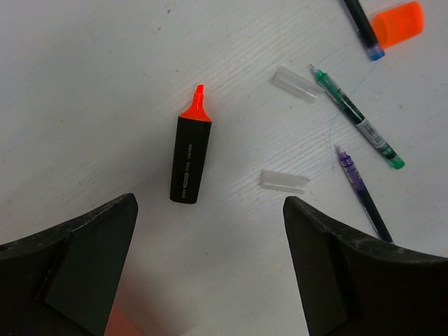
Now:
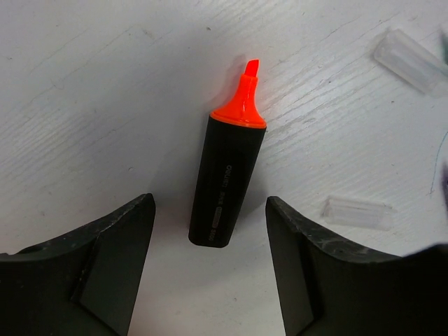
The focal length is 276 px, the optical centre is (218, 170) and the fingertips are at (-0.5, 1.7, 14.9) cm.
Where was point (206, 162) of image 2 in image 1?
[177, 143]
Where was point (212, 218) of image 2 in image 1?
[183, 181]
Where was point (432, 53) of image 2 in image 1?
[307, 79]
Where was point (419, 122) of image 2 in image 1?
[311, 119]
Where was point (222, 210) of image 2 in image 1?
[189, 175]
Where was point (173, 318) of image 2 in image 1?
[162, 268]
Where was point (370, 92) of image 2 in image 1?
[275, 102]
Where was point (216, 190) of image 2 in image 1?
[184, 161]
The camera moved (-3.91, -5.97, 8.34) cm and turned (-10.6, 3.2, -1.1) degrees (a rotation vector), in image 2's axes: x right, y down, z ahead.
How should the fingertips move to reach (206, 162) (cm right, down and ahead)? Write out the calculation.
Match in image 1: (177, 143)
Lens distortion: small
Without the rotation = (177, 143) rotated by (10.6, -3.2, 1.1) degrees = (160, 88)
Parallax in y = 88 - 162 = -74 px
Pixels from centre = 88 - 170 = -82 px
Depth = (focal length · move down - pixels from centre · move ahead) / parallax = (276 · (-5.97) - (-82) · 8.34) / (-74) = (-1647.72 - (-683.88)) / (-74) = -963.84 / (-74) = 13.0 cm
Right of the camera = (x - centre x) · depth / focal length = (206 - 218) · 13.0 / 276 = -0.6 cm
Down from the camera = (y - centre y) · depth / focal length = (162 - 170) · 13.0 / 276 = -0.4 cm
From the fingertips = (right, down, depth) - fingertips = (-0.6, -0.4, 13.0) - (-0.5, 1.7, 14.9) = (-0.1, -2.1, -1.9) cm
Would closing now pinch that exact spot? no
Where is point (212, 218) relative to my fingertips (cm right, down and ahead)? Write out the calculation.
Match in image 1: (183, 181)
Lens distortion: small
Without the rotation = (183, 181) rotated by (10.6, -3.2, 1.1) degrees = (167, 129)
Parallax in y = 129 - 218 = -89 px
Pixels from centre = 129 - 170 = -41 px
Depth = (focal length · move down - pixels from centre · move ahead) / parallax = (276 · (-5.97) - (-41) · 8.34) / (-89) = (-1647.72 - (-341.94)) / (-89) = -1305.78 / (-89) = 14.7 cm
Right of the camera = (x - centre x) · depth / focal length = (212 - 218) · 14.7 / 276 = -0.3 cm
Down from the camera = (y - centre y) · depth / focal length = (218 - 170) · 14.7 / 276 = 2.6 cm
From the fingertips = (right, down, depth) - fingertips = (-0.3, 2.6, 14.7) - (-0.5, 1.7, 14.9) = (0.2, 0.9, -0.2) cm
Would closing now pinch that exact spot? yes
